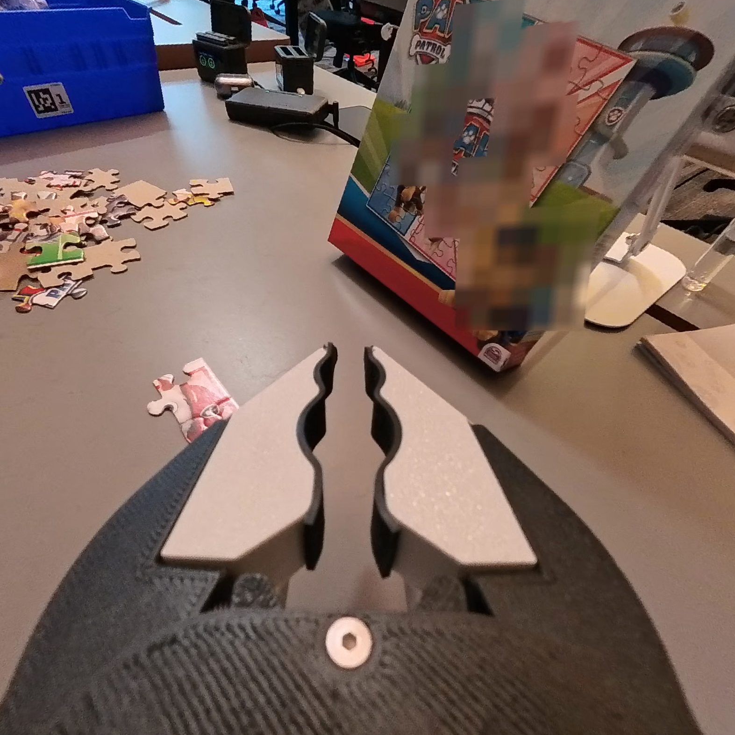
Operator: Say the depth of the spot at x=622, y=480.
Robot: 0.216 m.
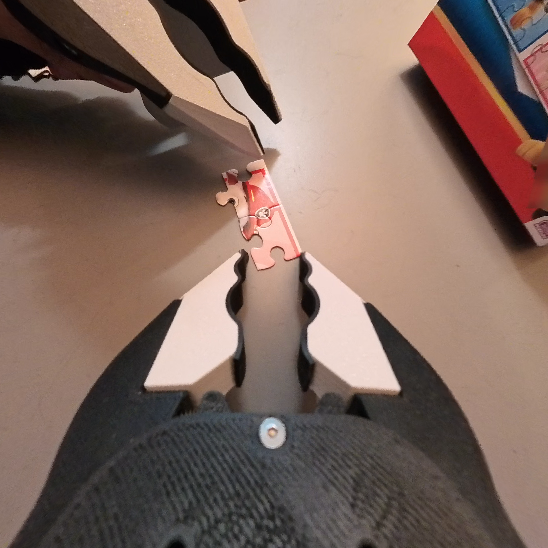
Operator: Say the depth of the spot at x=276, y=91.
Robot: 0.188 m.
